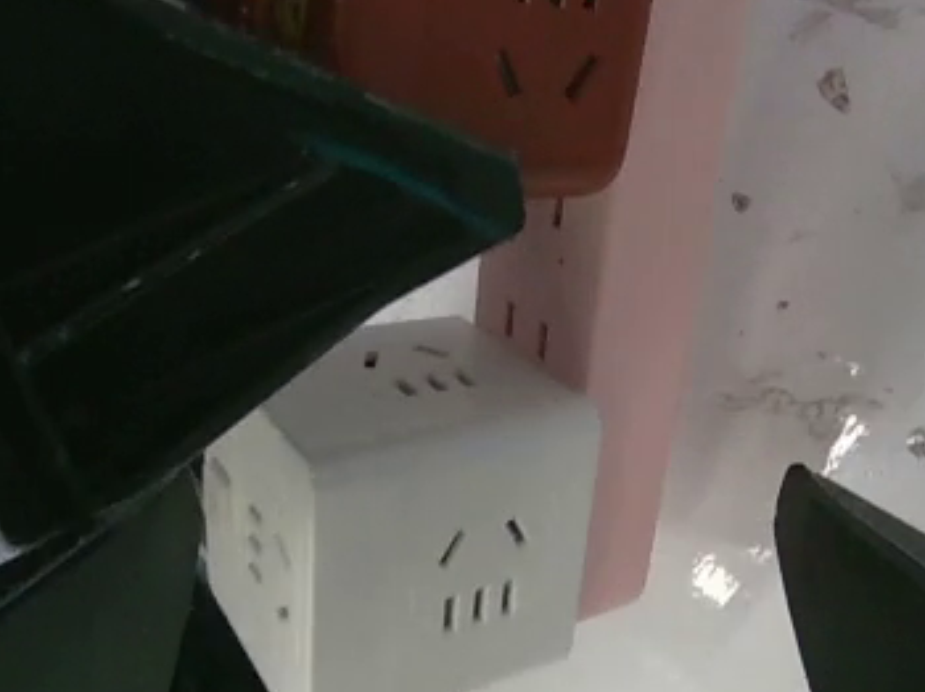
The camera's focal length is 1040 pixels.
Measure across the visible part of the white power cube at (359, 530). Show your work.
Physical span ≈ 8.1 cm
Opposite edges: (213, 584), (598, 442)
Span in pixels = √((598 − 213)² + (584 − 442)²) = 410 px
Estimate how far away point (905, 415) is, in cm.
23.0
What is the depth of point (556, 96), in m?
0.160
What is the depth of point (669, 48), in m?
0.173
